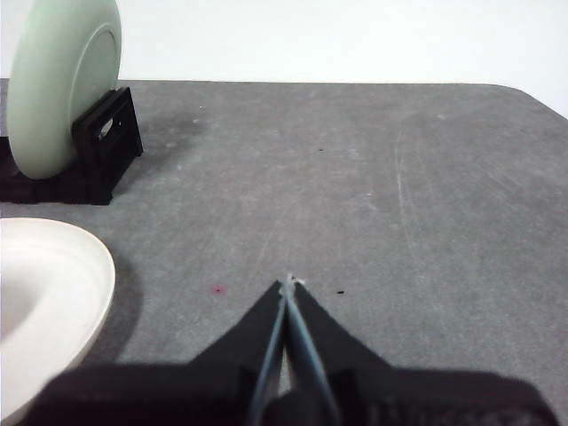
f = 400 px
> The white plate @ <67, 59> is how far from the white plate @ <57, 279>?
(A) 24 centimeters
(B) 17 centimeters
B
